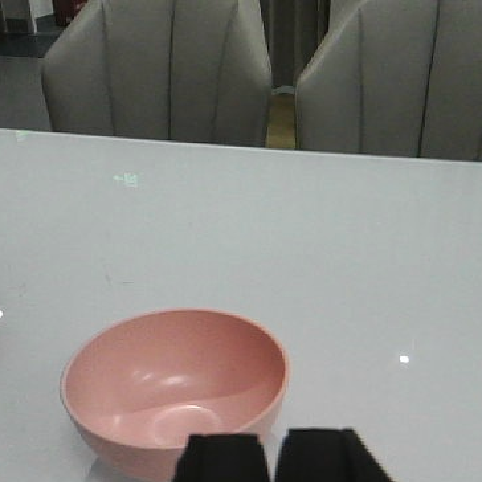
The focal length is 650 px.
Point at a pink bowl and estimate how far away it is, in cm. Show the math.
Position in the image: (164, 376)
Edge pixels: (79, 430), (275, 340)
Size in the image = √((275 − 79)² + (430 − 340)²) = 216 px
Physical size ≈ 13.3 cm
Distance from the camera = focal length × physical size ÷ size in the image = 650 × 13.3 ÷ 216 = 40.0 cm
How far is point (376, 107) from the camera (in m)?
1.247
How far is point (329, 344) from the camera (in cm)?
50.7
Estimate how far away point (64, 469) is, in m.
0.397
